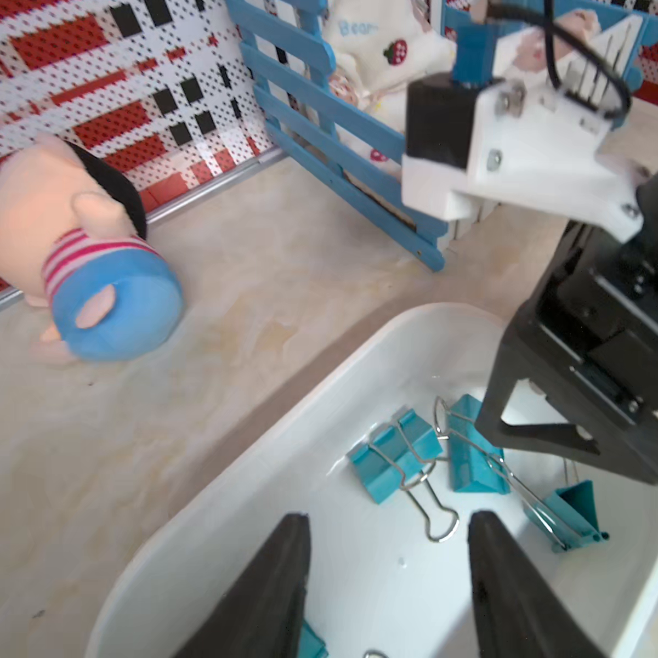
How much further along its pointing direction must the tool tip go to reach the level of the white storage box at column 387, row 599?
Estimated 5.2 centimetres.
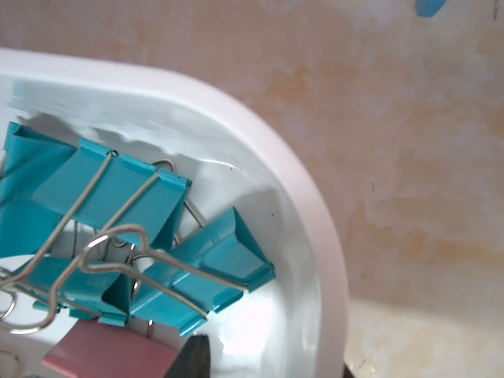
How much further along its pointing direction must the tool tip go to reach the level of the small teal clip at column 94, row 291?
Estimated 3.2 centimetres.
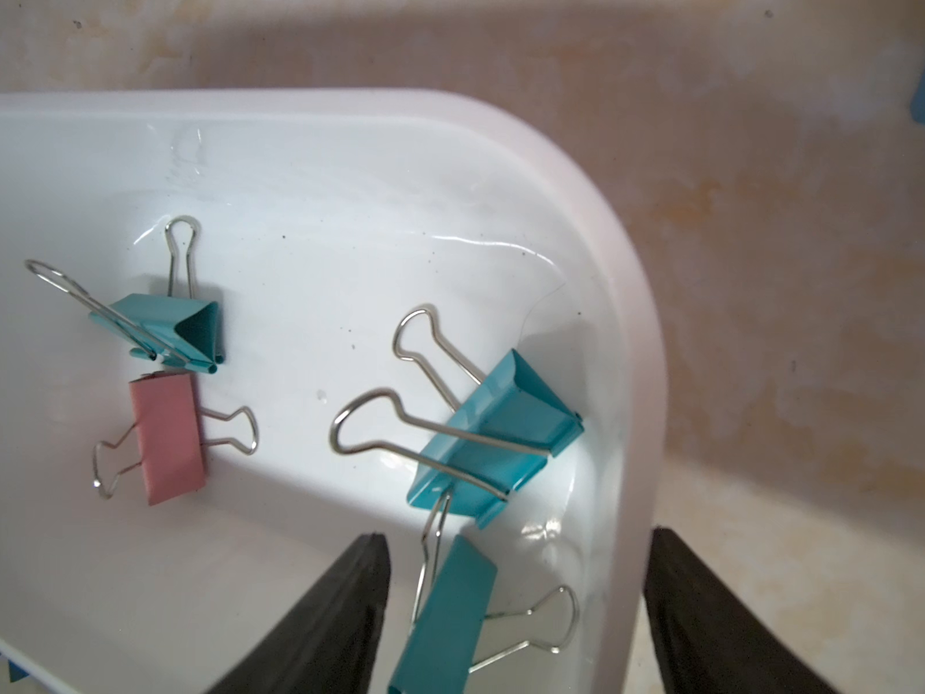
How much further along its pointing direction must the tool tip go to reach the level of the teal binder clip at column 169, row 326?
Estimated 8.5 centimetres.
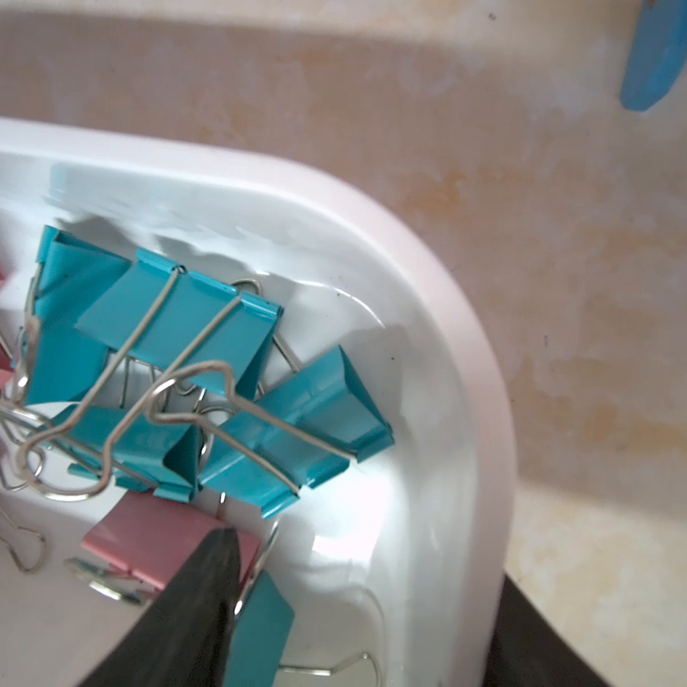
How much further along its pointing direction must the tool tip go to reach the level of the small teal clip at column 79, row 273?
Estimated 6.3 centimetres.
